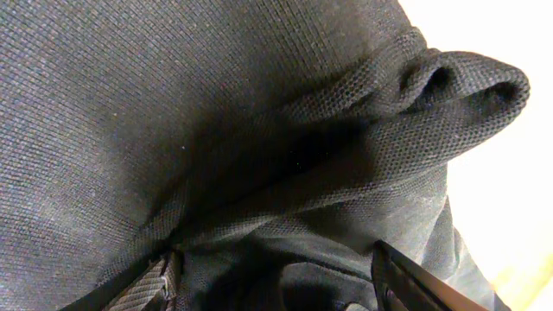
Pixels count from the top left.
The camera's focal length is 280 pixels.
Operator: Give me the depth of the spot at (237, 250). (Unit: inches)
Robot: 3.8 inches
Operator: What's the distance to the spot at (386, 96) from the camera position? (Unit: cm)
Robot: 7.7 centimeters
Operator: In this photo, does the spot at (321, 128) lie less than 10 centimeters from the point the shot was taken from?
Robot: yes
